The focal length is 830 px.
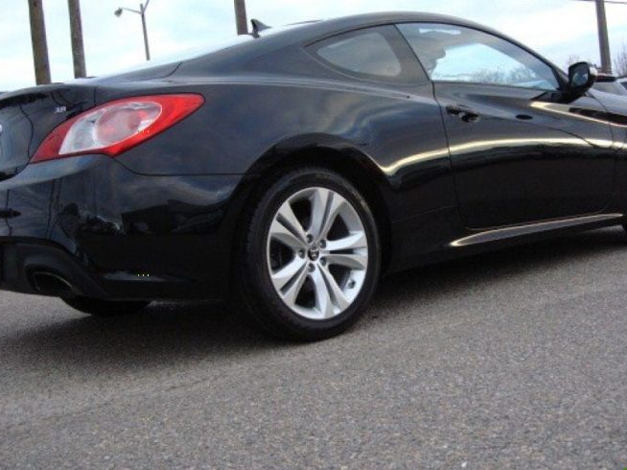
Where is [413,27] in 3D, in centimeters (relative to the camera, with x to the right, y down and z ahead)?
(51, -106, 420)

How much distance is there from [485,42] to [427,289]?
1405 millimetres

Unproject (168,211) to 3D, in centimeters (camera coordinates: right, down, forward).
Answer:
(-54, -9, 308)

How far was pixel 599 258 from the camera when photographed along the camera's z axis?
4.93 metres

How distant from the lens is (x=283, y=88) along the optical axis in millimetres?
3438

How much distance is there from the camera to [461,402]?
8.31ft

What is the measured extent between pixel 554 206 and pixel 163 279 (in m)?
2.34

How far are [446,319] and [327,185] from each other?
81 cm

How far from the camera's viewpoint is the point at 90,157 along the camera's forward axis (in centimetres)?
309

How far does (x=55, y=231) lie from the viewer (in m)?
3.11

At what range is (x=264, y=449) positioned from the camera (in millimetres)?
2299

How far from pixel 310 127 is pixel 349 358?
3.16 ft

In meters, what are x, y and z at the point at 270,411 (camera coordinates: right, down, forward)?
(-0.13, 0.55, 2.60)

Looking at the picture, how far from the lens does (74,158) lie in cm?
313

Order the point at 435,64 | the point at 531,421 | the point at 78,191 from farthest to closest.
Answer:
1. the point at 435,64
2. the point at 78,191
3. the point at 531,421

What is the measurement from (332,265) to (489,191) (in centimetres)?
99

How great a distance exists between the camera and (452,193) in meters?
3.89

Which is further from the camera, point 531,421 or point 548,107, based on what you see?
point 548,107

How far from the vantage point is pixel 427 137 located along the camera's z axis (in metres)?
3.82

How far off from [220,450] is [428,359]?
0.99 meters

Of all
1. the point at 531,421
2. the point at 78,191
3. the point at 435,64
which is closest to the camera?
the point at 531,421

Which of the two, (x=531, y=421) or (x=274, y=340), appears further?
(x=274, y=340)
